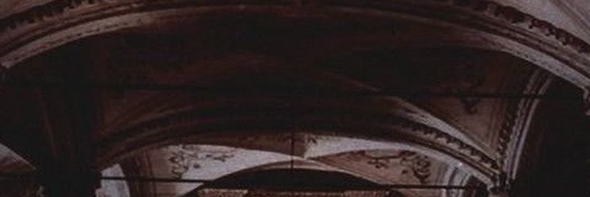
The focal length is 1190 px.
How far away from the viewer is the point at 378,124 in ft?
42.8

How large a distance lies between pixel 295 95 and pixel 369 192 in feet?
18.5

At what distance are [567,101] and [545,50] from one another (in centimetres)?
317

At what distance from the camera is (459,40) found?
957 centimetres

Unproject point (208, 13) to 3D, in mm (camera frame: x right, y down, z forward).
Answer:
(-654, -640, 9057)

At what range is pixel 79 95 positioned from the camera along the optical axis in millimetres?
12304

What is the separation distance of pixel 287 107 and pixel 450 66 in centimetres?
211

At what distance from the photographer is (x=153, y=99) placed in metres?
12.6

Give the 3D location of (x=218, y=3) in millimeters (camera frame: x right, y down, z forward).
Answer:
(-574, -715, 8953)

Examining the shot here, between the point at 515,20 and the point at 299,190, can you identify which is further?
the point at 299,190

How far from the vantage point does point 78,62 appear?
11330mm

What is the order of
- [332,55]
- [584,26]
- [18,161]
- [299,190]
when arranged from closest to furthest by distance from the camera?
[584,26] < [332,55] < [18,161] < [299,190]

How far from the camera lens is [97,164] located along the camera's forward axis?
12910mm

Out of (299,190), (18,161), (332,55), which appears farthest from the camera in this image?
(299,190)

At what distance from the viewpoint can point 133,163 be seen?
54.1 ft

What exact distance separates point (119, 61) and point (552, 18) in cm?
449

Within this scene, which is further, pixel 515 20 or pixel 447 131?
pixel 447 131

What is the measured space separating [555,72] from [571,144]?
4.23 metres

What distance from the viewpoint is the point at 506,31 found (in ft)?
29.6

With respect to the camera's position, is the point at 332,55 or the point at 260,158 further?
the point at 260,158

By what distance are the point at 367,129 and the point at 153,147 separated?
2357mm

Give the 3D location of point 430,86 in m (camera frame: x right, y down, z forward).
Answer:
(1.38, -0.12, 12.13)

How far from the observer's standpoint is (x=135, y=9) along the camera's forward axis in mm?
8887
